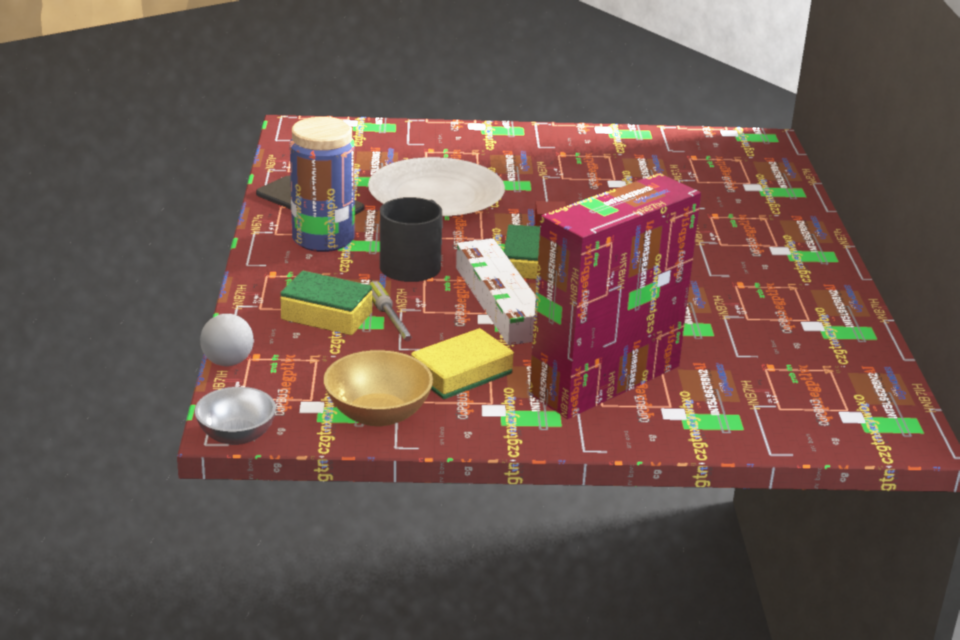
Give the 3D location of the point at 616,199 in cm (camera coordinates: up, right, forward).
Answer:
(12.3, 14.0, 151.8)

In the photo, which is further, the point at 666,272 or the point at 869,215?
the point at 869,215

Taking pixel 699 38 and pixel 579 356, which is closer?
pixel 579 356

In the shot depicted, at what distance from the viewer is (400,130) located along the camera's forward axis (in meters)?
2.19

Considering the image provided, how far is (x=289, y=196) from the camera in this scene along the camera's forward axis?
6.451 feet

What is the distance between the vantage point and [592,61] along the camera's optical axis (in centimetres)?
452.3

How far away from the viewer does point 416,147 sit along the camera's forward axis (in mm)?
2142

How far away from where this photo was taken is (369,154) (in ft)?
6.94

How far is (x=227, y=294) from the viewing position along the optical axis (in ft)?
5.74

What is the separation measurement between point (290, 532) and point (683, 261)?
115.4 centimetres

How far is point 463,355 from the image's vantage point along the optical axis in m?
1.60

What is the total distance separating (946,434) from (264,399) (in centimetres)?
71.1

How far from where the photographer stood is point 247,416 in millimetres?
1520

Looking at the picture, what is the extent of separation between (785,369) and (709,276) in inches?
8.67

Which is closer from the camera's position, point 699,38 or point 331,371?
point 331,371

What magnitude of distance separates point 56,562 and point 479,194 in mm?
981

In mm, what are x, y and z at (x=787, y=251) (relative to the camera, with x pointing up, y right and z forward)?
(88, 395, 1904)
